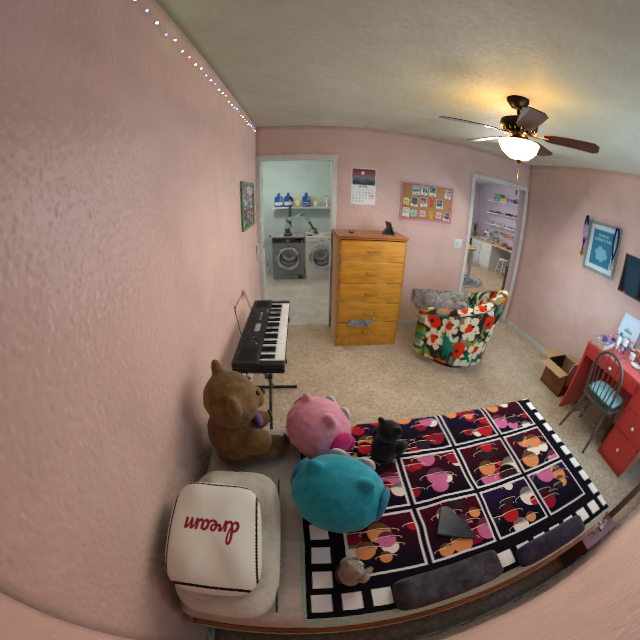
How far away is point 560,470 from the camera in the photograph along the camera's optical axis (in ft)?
2.989

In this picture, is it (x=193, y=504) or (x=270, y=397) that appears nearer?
(x=193, y=504)

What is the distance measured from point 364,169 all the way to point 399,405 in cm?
246.5

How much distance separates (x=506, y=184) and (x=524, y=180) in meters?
0.382

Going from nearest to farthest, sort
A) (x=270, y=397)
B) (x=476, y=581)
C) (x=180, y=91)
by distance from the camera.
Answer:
(x=476, y=581), (x=180, y=91), (x=270, y=397)

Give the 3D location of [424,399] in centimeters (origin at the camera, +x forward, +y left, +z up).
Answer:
(234.4, -93.7, -71.3)

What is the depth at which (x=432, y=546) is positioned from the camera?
74.4 cm

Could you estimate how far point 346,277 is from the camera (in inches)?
111.27

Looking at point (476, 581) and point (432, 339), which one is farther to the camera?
point (432, 339)

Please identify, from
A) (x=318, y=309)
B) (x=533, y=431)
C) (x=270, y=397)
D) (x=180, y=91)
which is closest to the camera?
(x=180, y=91)

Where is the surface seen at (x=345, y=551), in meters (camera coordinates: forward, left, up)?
(0.762, -0.090, -0.821)

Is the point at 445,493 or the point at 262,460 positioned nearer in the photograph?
the point at 445,493

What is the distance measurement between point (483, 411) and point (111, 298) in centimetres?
178.8

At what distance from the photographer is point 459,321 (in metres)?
2.462

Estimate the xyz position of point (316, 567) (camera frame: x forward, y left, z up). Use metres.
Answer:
(0.703, 0.012, -0.847)

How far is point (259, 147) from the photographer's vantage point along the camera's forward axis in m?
2.626

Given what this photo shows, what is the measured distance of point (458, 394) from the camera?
2376 mm

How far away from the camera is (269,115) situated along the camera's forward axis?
2113 mm

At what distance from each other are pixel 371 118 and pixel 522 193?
2.507 meters

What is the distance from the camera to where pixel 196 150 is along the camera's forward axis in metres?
1.083

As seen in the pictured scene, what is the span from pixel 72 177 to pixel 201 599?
3.804ft

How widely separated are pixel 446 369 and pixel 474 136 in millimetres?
2516

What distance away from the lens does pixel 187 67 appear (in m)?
0.771
